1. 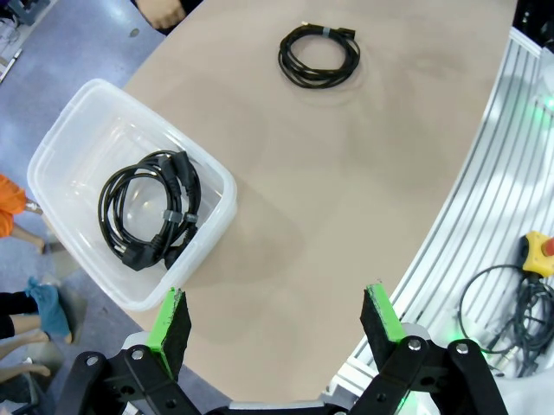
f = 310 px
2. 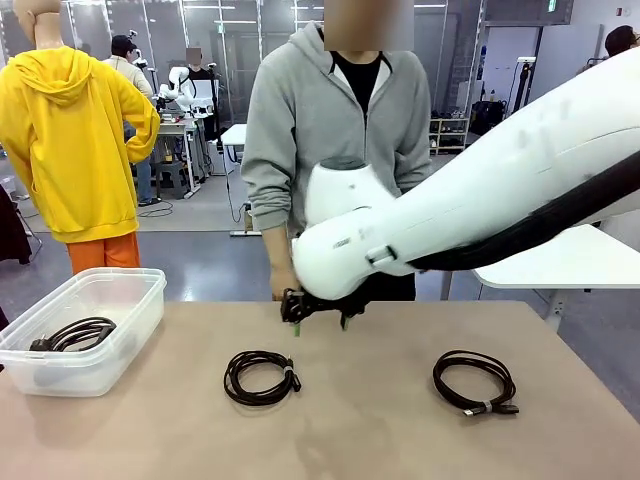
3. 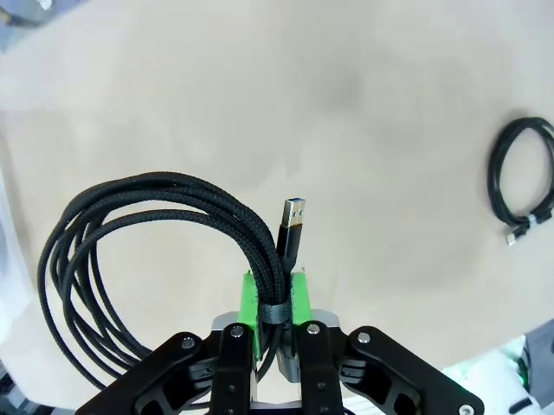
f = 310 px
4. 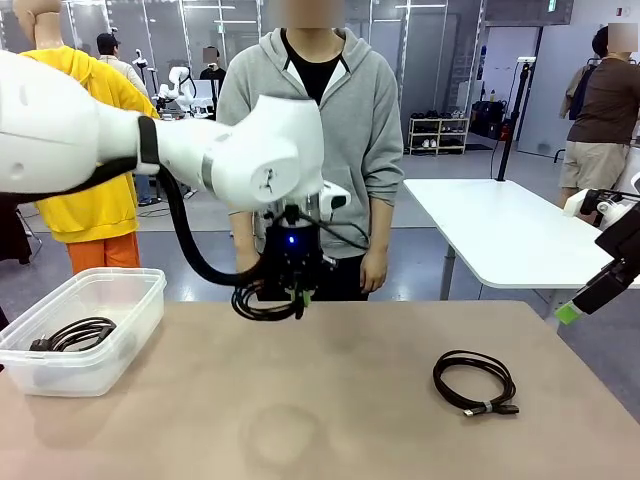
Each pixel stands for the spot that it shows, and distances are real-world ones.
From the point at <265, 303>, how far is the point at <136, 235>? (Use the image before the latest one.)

252 millimeters

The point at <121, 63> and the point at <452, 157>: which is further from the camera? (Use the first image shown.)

the point at <121, 63>

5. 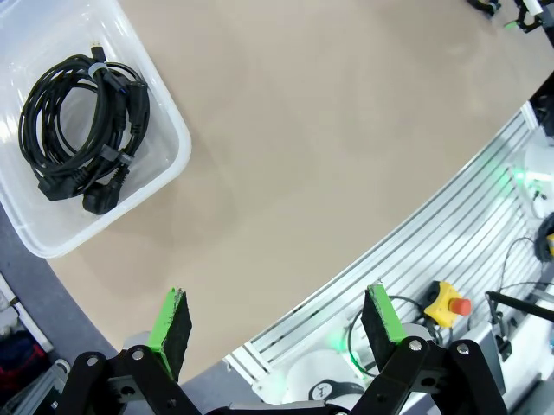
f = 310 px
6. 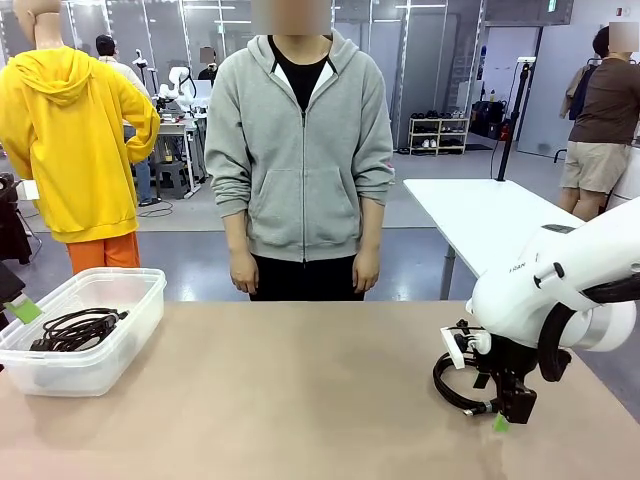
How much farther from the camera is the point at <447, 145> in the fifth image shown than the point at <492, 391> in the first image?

390 millimeters

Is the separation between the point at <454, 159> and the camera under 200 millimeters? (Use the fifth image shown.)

no

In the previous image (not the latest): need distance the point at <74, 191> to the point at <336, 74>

374 millimeters

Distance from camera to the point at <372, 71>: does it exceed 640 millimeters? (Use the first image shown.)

no

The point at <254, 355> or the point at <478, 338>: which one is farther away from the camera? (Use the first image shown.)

the point at <478, 338>

